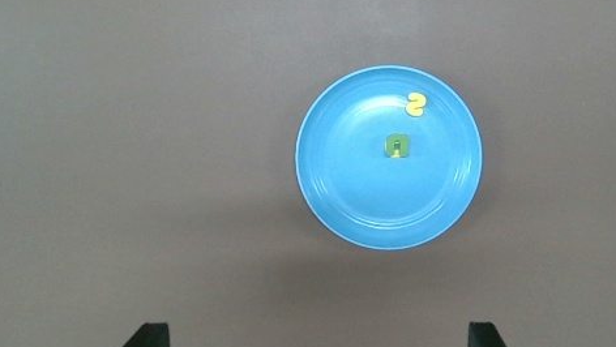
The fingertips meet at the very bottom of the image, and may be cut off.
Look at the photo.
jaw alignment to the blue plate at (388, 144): 4.8 cm right and 2.6 cm up
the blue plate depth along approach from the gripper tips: 39.2 cm
